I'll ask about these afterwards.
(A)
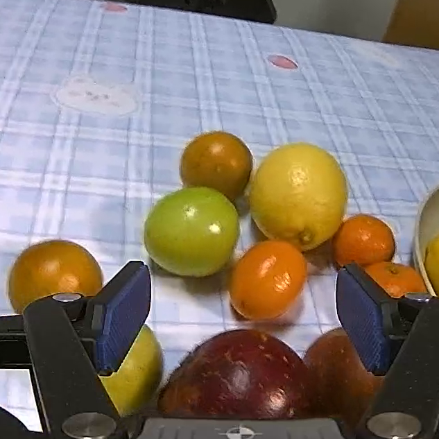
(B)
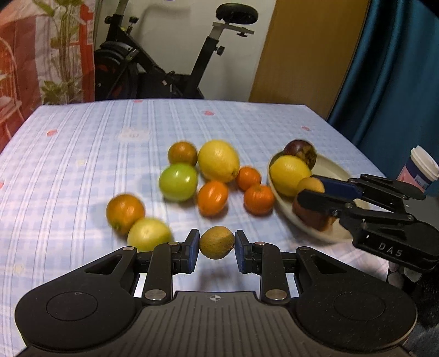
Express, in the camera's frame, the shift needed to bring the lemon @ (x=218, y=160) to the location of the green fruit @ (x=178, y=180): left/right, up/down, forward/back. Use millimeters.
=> 44 millimetres to the left; 24 millimetres down; 28 millimetres back
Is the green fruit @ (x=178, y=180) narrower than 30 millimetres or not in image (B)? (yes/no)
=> no
